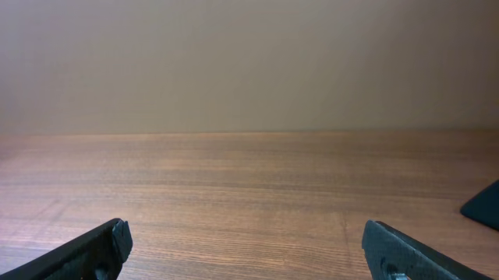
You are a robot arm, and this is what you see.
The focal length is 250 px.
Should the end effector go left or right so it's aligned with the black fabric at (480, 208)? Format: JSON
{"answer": "right"}
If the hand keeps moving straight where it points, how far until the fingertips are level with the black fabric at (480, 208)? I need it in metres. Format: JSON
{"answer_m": 0.200}
